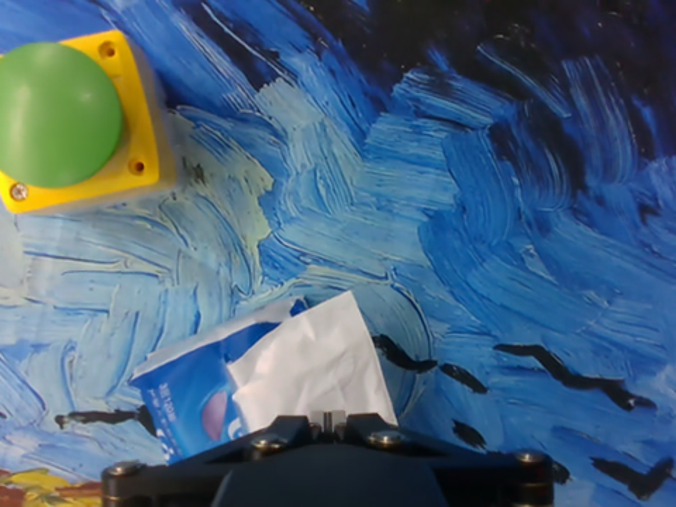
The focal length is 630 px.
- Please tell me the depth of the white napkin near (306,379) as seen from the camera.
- 30 centimetres, roughly.
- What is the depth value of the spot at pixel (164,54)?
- Somewhere near 34 centimetres.
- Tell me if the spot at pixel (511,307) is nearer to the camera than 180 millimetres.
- no
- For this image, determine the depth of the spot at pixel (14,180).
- Approximately 28 centimetres.
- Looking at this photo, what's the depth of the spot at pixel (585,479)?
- It's about 36 centimetres away.
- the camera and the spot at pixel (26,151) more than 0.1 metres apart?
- yes
